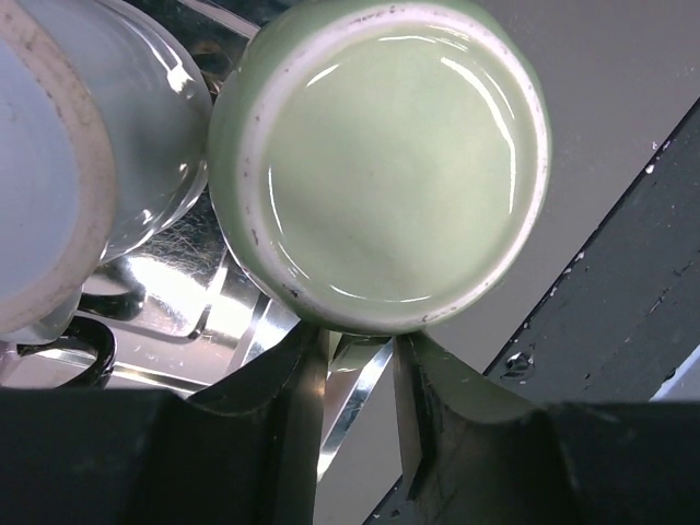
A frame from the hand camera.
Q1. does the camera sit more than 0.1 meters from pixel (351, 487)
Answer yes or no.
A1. yes

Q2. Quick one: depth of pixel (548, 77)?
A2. It's roughly 0.185 meters from the lens.

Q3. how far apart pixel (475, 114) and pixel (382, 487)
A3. Somewhere around 0.230 meters.

